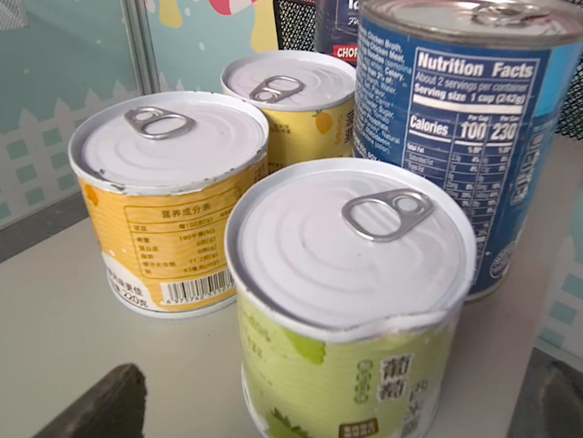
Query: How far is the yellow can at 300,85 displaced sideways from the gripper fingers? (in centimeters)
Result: The sideways correction needed to align the end effector with the yellow can at 300,85 is 1.9 cm left.
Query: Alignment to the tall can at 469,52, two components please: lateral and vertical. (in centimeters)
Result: Aiming the tool tip at the tall can at 469,52 without moving forward requires 4.0 cm right and 6.0 cm up.
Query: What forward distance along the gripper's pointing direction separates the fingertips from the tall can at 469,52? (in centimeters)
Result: To be level with the tall can at 469,52, the gripper must still advance 6.2 cm.
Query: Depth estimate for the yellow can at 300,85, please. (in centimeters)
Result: The camera sees the yellow can at 300,85 at a depth of 21.4 cm.
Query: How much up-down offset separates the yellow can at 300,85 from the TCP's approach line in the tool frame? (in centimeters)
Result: The gripper's vertical error to the yellow can at 300,85, expressed in its own frame, is 2.5 cm up.
